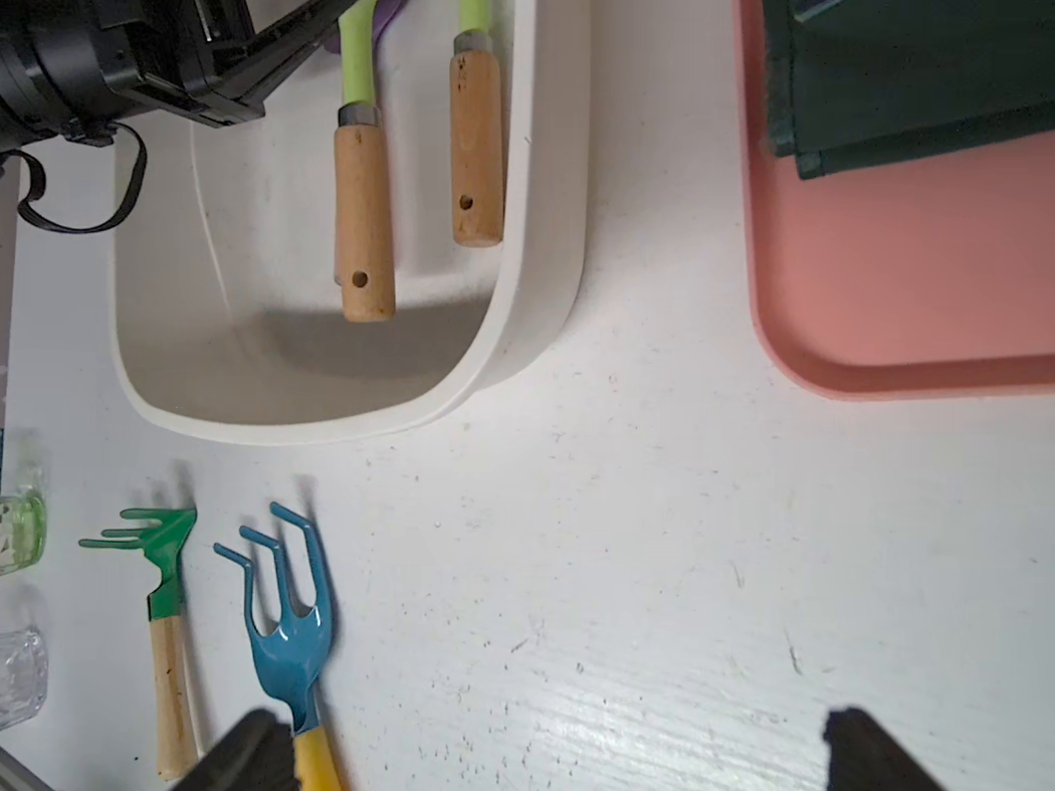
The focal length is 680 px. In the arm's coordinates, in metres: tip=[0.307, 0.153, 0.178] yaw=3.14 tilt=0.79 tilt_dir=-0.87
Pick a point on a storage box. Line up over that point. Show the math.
Storage box: at (554, 176)
Going straight down, the gripper lands at: (816, 561)
Error right in the image ≈ -0.071 m
Error up in the image ≈ 0.125 m
Image right, in the arm's axes = (cos(yaw), sin(yaw)) = (cos(3.14), sin(3.14)) = (-1.000, 0.002)
Image up, in the arm's axes = (-sin(yaw), cos(yaw)) = (-0.002, -1.000)
Move = error right × image right + error up × image up = -0.071 × (-1.000, 0.002) + 0.125 × (-0.002, -1.000) = (0.071, -0.125) m
New position = tip + move = (0.307, 0.153) + (0.071, -0.125) = (0.378, 0.028) m
Length of the move = √(0.071² + (-0.125)²) = 0.144 m
Lined up before moving (within 0.02 m)? 0.144 ≥ 0.02, so no
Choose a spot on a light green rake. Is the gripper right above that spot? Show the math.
Light green rake: at (366, 210)
Going straight down, the gripper lands at: (816, 561)
Error right in the image ≈ -0.178 m
Error up in the image ≈ 0.134 m
Image right, in the arm's axes = (cos(yaw), sin(yaw)) = (cos(3.14), sin(3.14)) = (-1.000, 0.002)
Image up, in the arm's axes = (-sin(yaw), cos(yaw)) = (-0.002, -1.000)
Move = error right × image right + error up × image up = -0.178 × (-1.000, 0.002) + 0.134 × (-0.002, -1.000) = (0.178, -0.134) m
New position = tip + move = (0.307, 0.153) + (0.178, -0.134) = (0.485, 0.019) m
Length of the move = √(0.178² + (-0.134)²) = 0.223 m
Lined up (within 0.02 m)? 0.223 ≥ 0.02, so no
